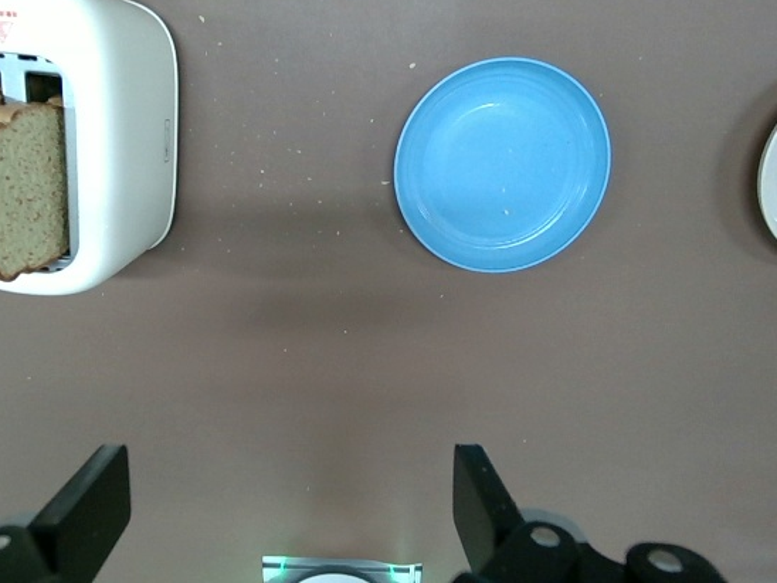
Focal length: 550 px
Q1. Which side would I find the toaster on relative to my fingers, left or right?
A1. left

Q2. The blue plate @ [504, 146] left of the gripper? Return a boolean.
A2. False

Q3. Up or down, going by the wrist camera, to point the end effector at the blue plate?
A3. up

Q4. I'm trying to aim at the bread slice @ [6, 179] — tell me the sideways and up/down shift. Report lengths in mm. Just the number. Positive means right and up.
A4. (-186, +89)

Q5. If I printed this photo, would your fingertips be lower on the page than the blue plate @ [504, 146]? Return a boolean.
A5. True

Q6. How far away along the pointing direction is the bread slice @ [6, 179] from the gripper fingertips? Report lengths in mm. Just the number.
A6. 177

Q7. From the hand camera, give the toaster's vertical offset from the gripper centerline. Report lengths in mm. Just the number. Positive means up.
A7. +182

